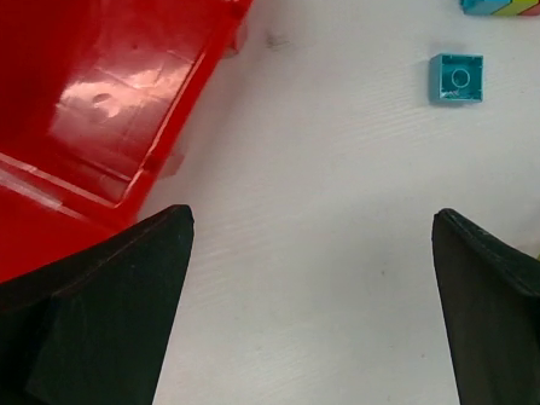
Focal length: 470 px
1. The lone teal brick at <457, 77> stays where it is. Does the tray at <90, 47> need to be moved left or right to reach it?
right
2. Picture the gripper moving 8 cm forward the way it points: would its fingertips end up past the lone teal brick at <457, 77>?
no
